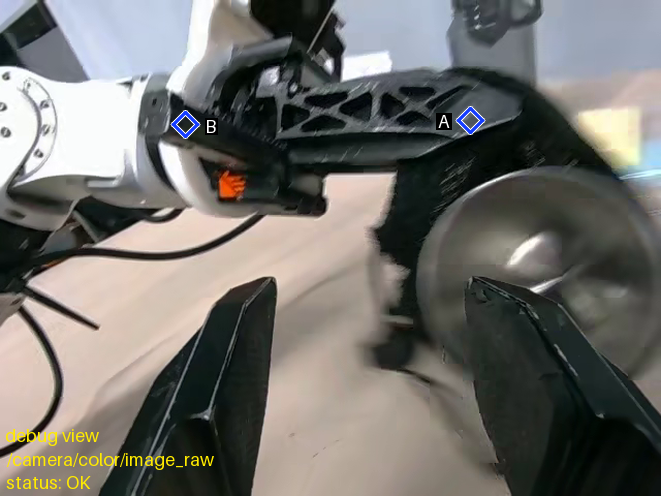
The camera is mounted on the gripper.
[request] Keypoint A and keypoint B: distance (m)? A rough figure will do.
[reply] Roughly 0.07 m.
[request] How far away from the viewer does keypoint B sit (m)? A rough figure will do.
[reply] Roughly 0.11 m.
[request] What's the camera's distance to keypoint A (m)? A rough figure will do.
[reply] Roughly 0.10 m.
